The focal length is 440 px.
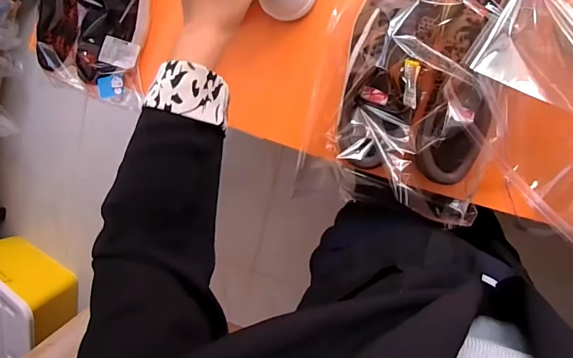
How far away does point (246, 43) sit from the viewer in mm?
635

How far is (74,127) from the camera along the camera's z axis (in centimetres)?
163.4

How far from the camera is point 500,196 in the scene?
578 mm

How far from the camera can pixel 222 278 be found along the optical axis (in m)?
1.60
